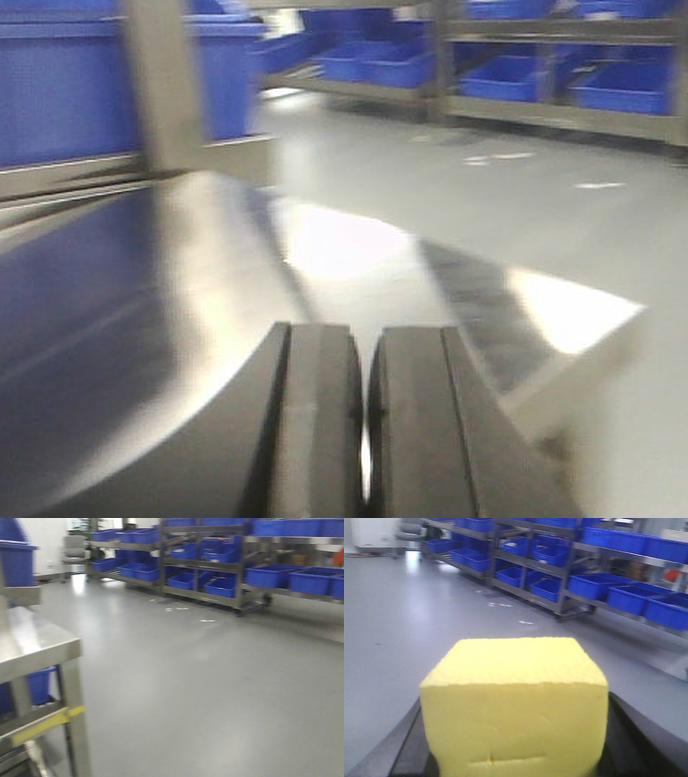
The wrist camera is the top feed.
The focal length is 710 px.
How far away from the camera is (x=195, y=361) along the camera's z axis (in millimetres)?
416

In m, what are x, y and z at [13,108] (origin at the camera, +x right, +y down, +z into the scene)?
(-0.336, -0.154, 0.726)

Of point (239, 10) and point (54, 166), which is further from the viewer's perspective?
point (239, 10)

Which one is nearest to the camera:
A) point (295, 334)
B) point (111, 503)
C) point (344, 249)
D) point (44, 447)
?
point (111, 503)

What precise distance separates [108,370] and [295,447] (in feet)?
1.147

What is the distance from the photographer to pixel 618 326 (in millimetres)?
435

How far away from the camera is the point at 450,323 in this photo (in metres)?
0.441

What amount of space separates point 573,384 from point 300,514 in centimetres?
36.5

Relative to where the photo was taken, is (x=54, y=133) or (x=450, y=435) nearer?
(x=450, y=435)

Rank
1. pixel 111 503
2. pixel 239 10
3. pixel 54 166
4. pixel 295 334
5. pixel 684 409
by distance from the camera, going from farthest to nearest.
pixel 684 409
pixel 239 10
pixel 54 166
pixel 295 334
pixel 111 503

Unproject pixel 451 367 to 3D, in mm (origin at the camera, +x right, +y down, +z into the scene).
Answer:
(15, 15, 103)

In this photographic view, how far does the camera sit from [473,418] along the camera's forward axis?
92 millimetres

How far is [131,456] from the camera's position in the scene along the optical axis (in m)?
0.342

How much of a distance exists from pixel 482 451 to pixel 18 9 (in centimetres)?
97.6

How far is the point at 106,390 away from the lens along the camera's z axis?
1.285 ft

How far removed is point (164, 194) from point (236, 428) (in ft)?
2.164

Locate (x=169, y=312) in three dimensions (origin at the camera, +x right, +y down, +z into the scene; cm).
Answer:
(-11.6, 3.5, 48.0)

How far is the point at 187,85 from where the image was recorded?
836mm

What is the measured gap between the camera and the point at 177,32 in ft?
2.711

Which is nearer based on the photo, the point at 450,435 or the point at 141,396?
the point at 450,435

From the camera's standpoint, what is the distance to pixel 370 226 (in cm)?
60.7

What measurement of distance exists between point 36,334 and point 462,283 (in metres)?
0.278
